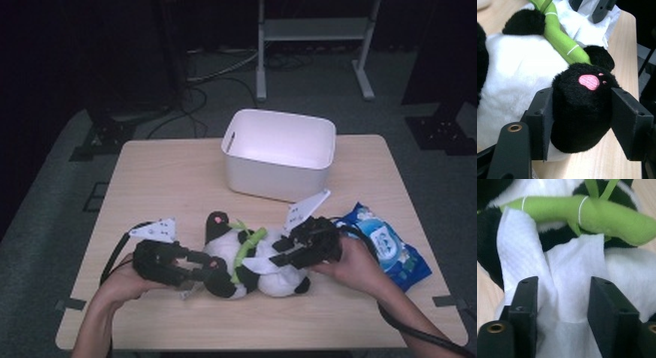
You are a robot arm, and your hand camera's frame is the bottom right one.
**Report the depth value at the spot at pixel (530, 319).**
67 mm

**From the camera's point of view, which is nearer: the bamboo stalk located at (599, 215) or the bunched white wipe located at (570, 282)?**
The bunched white wipe

**What depth would a depth sensor at the camera report for the spot at pixel (643, 230)?**
106 mm

**distance the bunched white wipe located at (570, 282) and the bamboo stalk located at (599, 215)**
46 mm

**Checking: how far is the spot at pixel (641, 223) from my camera right now?**
106 mm

**From where the camera sits, does the spot at pixel (525, 297) lie nearer than the spot at pixel (528, 242)? (yes/no)**
Yes

**Q: distance between the spot at pixel (641, 223) and the spot at pixel (643, 230)?**
3 mm

**How far is the spot at pixel (524, 289) from me, looking through this camera?**
84 mm

